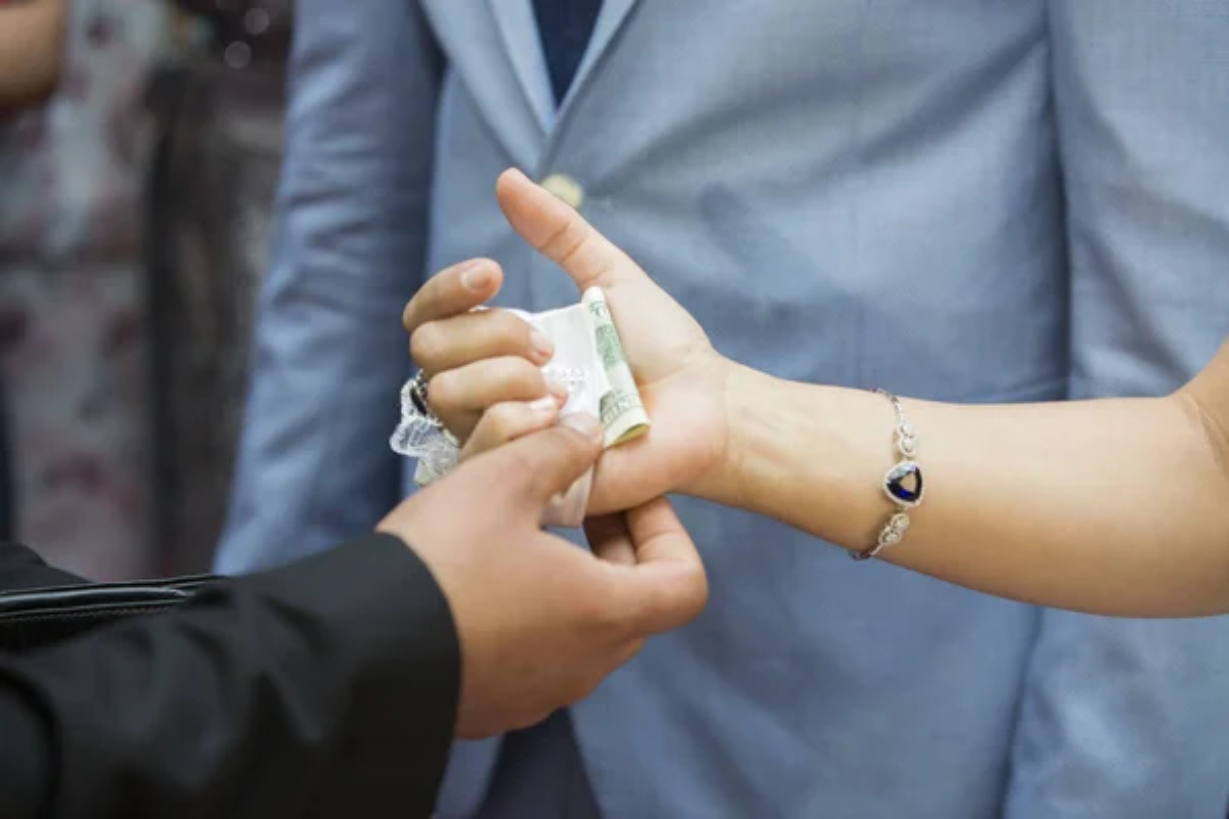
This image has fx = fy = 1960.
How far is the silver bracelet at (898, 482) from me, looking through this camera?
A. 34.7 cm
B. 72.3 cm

B. 72.3 cm

